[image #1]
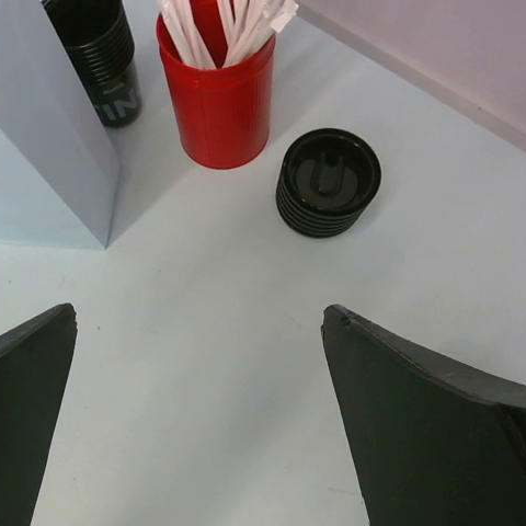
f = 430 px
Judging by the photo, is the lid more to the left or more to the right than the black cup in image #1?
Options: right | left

right

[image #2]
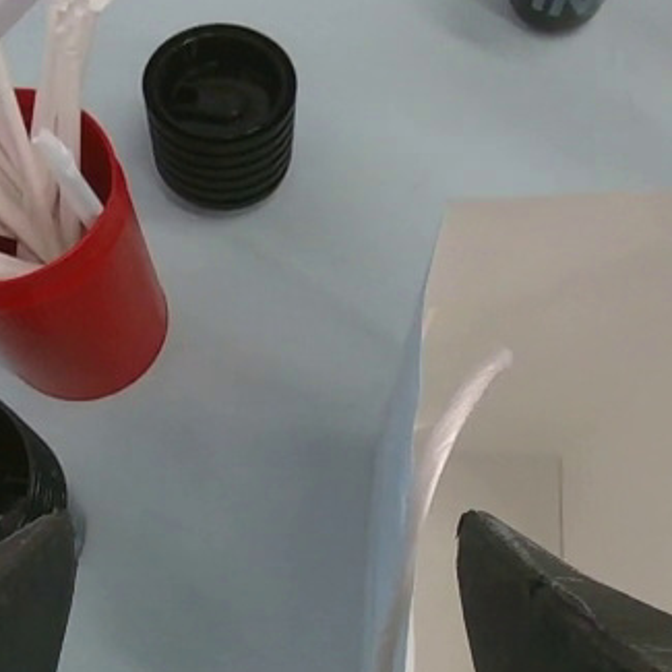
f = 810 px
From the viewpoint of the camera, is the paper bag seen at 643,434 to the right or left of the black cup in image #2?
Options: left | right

right

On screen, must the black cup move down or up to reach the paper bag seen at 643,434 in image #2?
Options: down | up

down

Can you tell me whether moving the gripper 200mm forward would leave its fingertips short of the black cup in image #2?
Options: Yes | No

Yes

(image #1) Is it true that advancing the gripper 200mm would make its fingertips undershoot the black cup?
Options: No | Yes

Yes

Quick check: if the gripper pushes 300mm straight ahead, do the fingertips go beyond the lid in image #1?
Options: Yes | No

Yes

